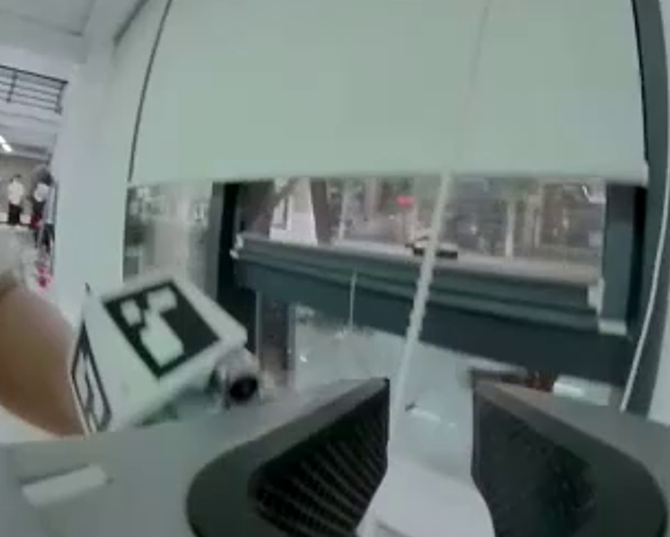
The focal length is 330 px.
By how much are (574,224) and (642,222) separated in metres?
0.096

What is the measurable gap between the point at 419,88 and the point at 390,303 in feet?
1.076

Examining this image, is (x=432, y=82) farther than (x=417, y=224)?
No

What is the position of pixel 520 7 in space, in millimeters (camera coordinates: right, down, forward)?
(201, -309, 275)

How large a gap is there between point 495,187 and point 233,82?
0.650 metres

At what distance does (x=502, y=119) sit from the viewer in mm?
310

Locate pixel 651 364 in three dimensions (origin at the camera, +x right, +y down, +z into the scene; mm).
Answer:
(327, 120, 249)

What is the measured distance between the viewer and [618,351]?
297 millimetres

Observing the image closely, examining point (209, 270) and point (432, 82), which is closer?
point (432, 82)

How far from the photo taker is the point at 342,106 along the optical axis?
47.4 cm

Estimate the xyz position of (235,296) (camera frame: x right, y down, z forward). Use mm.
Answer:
(-256, 74, 878)

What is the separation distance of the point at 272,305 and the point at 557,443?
852mm

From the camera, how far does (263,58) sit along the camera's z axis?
634 millimetres

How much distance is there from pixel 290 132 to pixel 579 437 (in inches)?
23.32

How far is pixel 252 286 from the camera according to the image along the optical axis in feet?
2.676

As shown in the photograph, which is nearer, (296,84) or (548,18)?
(548,18)

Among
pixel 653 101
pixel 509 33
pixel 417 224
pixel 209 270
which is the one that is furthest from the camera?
pixel 209 270

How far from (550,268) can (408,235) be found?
248mm

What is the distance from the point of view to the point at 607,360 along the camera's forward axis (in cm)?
30.7

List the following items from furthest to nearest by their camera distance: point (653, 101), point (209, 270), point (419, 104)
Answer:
point (209, 270) → point (419, 104) → point (653, 101)

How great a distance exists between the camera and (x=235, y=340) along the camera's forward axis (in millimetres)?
204

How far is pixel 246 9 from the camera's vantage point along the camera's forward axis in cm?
71.4

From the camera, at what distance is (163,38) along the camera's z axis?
4.044 ft
